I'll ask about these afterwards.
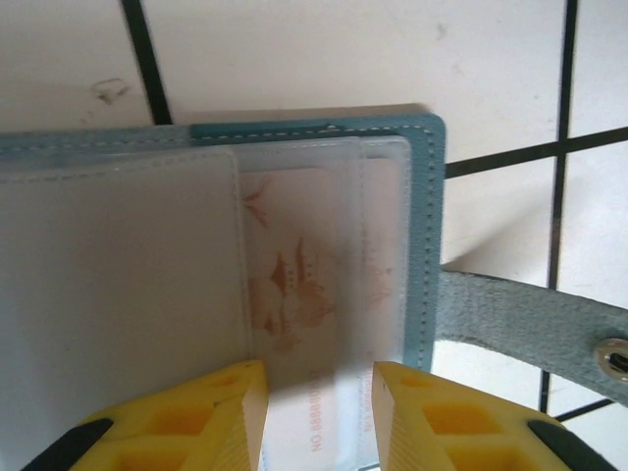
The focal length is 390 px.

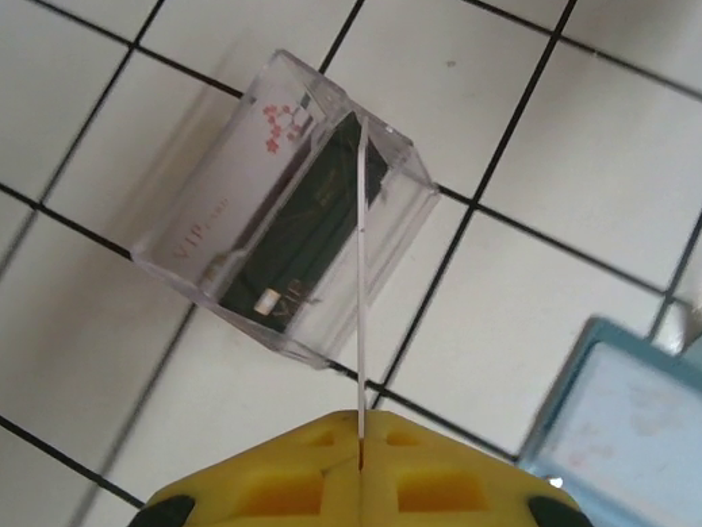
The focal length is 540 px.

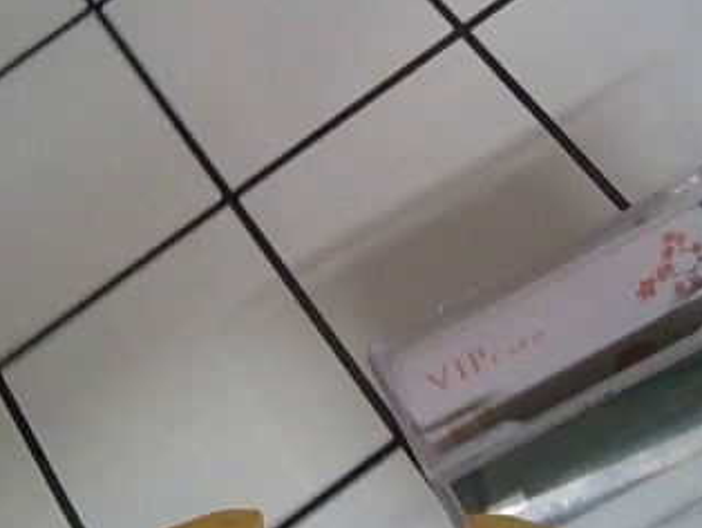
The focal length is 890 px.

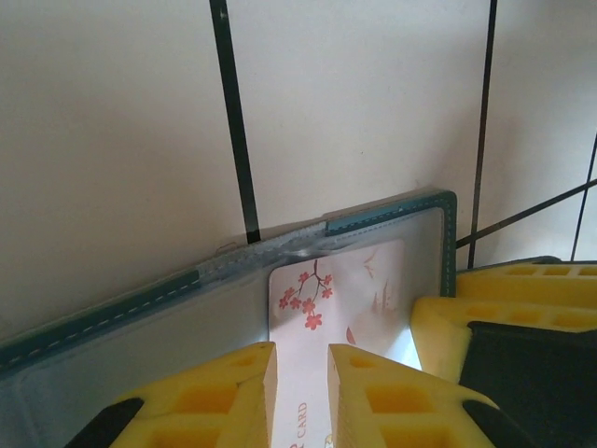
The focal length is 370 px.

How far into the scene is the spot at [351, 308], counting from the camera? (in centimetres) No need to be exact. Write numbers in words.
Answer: Twelve centimetres.
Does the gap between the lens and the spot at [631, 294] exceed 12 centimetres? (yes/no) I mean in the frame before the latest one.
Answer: Yes.
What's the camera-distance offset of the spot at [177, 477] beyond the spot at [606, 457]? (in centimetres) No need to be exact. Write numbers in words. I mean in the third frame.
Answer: Five centimetres.
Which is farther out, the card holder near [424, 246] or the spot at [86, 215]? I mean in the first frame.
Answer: The card holder near [424, 246].
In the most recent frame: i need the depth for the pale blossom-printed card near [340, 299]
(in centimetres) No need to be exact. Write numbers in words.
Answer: Twelve centimetres.
